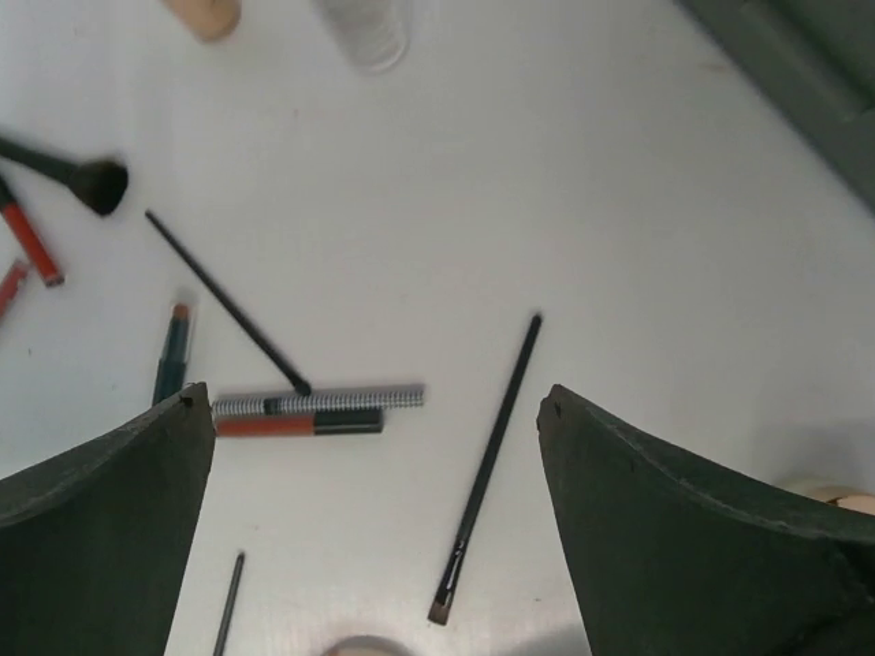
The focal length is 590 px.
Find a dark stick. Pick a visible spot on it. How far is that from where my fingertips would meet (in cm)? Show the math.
Where the fingertips would meet: at (376, 395), depth: about 14.9 cm
Dark stick: at (443, 600), depth: about 31.6 cm
Forward = object depth - fingertip depth = 31.6 - 14.9 = 16.7 cm
Right of the fingertips: about 3.5 cm
Down from the fingertips: about 13.0 cm
Straight-line distance = sqrt(forward^2 + right^2 + down^2) = sqrt(16.7^2 + 3.5^2 + 13.0^2) = 21.5 cm
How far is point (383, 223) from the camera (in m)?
0.345
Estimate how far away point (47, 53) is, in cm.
41.7
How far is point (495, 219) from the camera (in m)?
0.329
